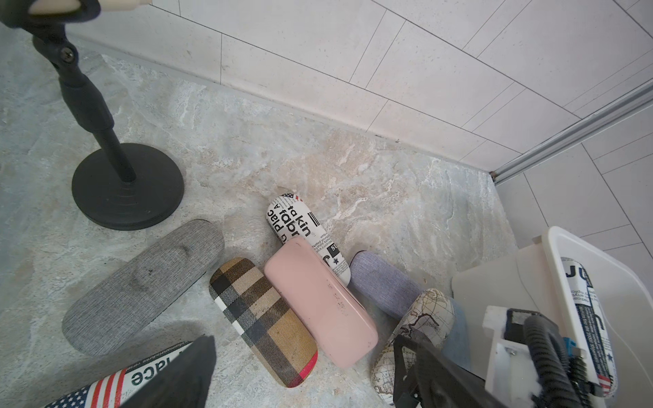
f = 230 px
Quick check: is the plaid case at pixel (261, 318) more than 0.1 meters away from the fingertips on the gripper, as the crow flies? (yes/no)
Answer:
yes
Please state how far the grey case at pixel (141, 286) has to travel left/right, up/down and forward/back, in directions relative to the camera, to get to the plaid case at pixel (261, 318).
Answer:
0.114 meters right, 0.044 meters down, 0.031 meters forward
